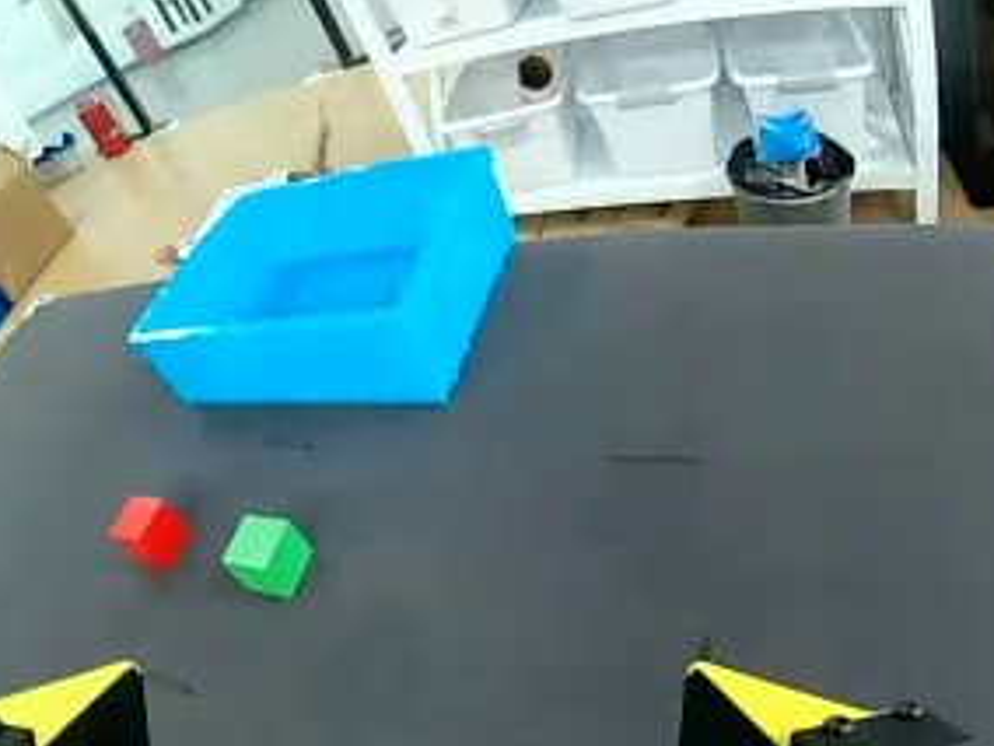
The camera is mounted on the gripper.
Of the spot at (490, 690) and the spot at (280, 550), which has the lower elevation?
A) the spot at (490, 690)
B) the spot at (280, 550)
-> A)
